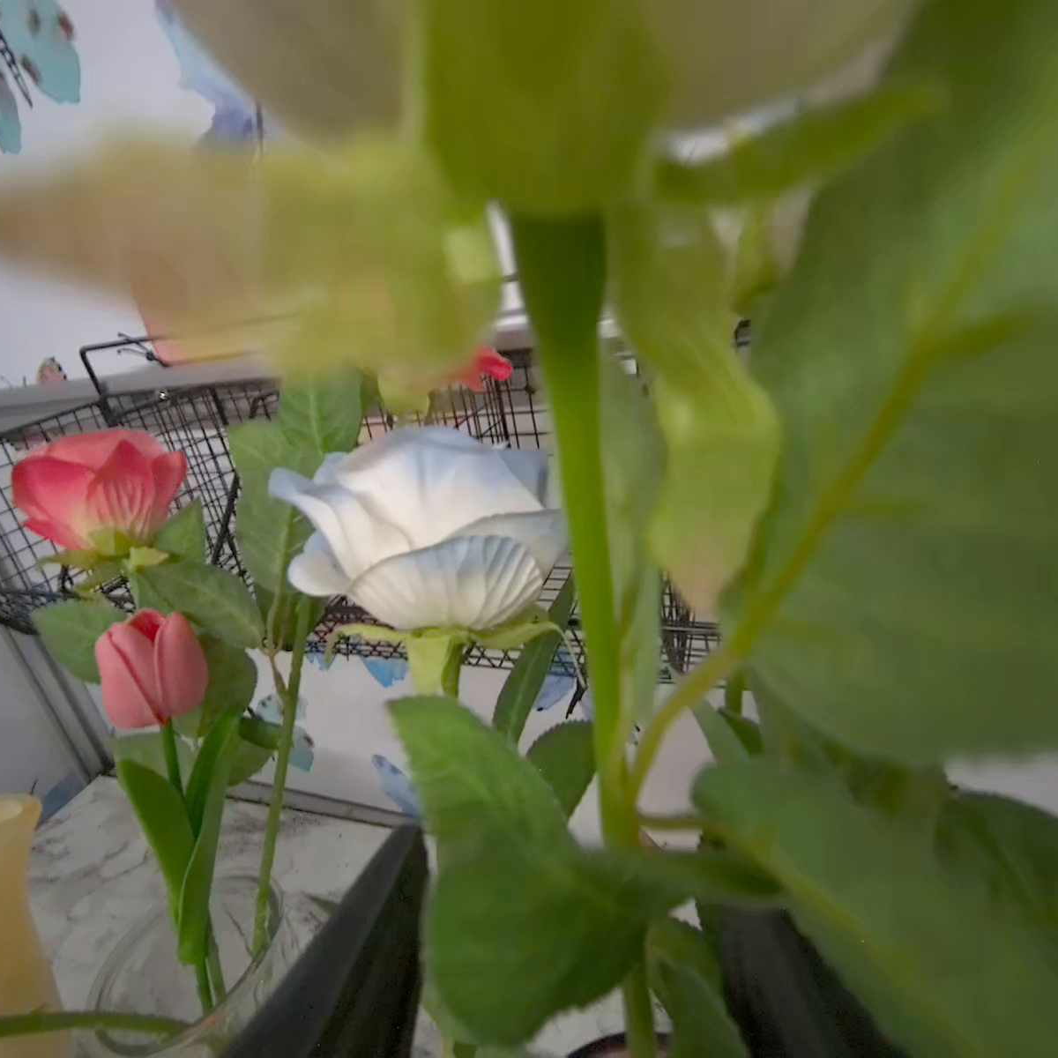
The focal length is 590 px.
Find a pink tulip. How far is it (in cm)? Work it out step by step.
Pixel: (151, 659)
Endpoints: (141, 610), (162, 723)
Span in the image = sqrt((162 - 141)^2 + (723 - 610)^2) = 115 px
Real span: about 4.4 cm
Distance = focal length * real span / span in the image = 590 * 4.4 / 115 = 22.6 cm
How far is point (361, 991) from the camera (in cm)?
6.9
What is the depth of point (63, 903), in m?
0.519
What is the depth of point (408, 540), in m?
0.130
